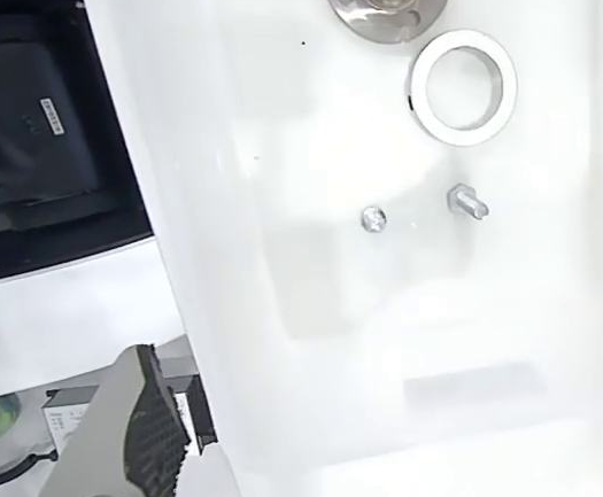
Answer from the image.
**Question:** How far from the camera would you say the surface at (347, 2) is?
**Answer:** Approximately 24.9 centimeters.

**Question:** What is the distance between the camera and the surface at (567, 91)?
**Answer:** 26.1 centimeters, roughly.

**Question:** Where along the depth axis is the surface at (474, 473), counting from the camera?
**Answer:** Roughly 31.0 centimeters.

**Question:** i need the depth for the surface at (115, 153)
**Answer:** Roughly 71.9 centimeters.

